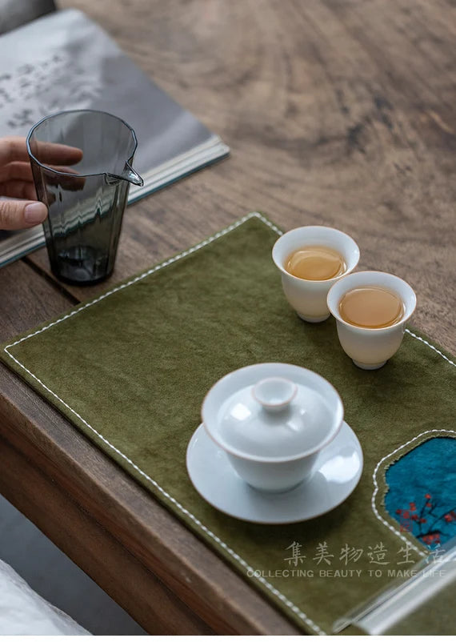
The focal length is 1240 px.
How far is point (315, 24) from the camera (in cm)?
120.0
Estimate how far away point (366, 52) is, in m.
1.161
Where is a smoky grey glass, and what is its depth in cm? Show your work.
Position in the image: (83, 188)
Endpoints: (82, 110), (83, 282)
Size in pixels = √((83 - 82)² + (282 - 110)²) = 172 px
True size ≈ 12.8 cm
Distance = focal length · true size / size in pixels = 1240 · 12.8 / 172 = 92.3 cm
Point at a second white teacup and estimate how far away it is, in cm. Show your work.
Position in the image: (304, 287)
Endpoints: (301, 318), (322, 226)
Size in pixels = √((322 - 301)² + (318 - 226)²) = 94 px
True size ≈ 6.6 cm
Distance = focal length · true size / size in pixels = 1240 · 6.6 / 94 = 87.1 cm
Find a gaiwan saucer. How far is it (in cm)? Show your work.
Position in the image: (276, 503)
Endpoints: (193, 483), (358, 481)
Size in pixels = √((358 - 193)² + (483 - 481)²) = 165 px
True size ≈ 10.1 cm
Distance = focal length · true size / size in pixels = 1240 · 10.1 / 165 = 75.9 cm
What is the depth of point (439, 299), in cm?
90.0
